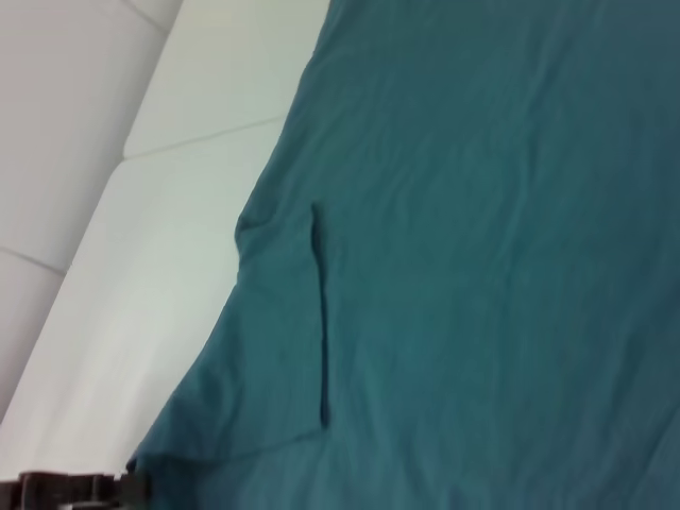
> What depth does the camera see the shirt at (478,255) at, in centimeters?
~38.3 centimeters.
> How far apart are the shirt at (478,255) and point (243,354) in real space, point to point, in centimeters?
~20.2 centimeters.
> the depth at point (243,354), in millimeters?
~487 millimeters.
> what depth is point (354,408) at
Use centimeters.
~40.0 centimeters.
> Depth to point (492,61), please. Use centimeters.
~44.4 centimeters.
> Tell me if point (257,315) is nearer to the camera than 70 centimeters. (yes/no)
Yes.
